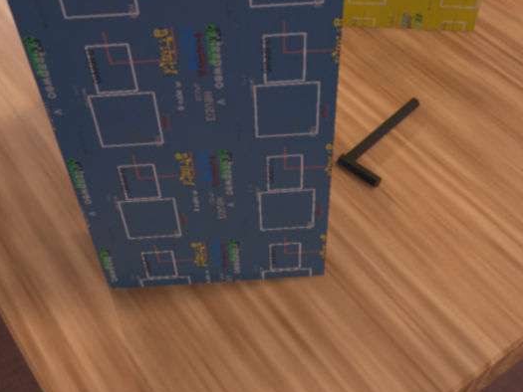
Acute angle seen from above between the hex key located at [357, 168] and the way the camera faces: 46 deg
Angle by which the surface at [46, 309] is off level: 0 deg
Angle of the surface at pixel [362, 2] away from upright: 0 deg
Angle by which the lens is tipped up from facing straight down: 40 deg
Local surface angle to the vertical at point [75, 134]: 0 deg
